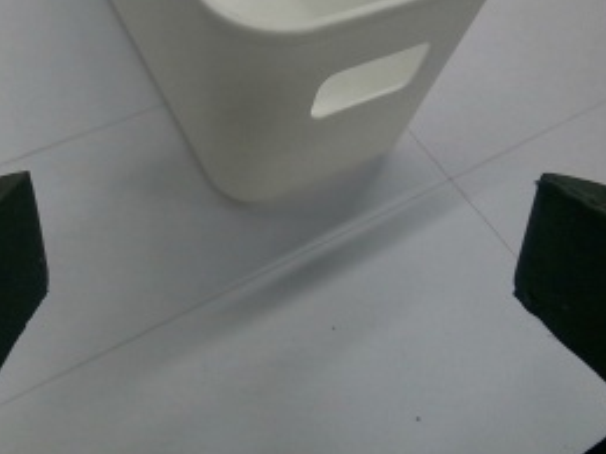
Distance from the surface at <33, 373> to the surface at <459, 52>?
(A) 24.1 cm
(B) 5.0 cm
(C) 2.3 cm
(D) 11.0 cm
(A)
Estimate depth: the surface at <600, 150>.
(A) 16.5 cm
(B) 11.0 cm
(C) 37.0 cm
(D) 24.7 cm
(D)
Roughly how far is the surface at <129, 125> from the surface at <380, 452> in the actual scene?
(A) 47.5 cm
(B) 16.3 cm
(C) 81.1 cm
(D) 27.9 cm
(B)
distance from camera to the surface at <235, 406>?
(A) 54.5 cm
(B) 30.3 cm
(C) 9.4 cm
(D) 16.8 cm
(D)
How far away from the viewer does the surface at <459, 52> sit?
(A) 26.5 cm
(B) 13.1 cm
(A)
